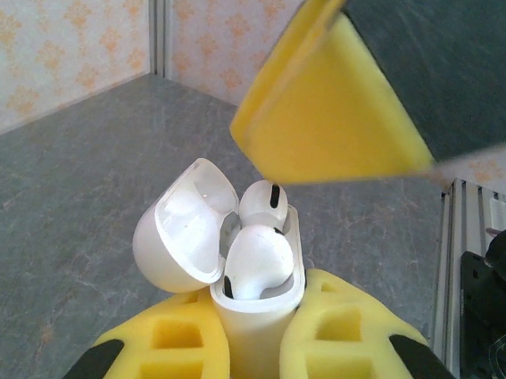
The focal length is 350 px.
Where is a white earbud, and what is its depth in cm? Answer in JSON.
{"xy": [260, 258], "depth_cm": 7.4}
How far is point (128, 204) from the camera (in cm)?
50.4
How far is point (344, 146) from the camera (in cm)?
7.5
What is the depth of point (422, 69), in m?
0.07
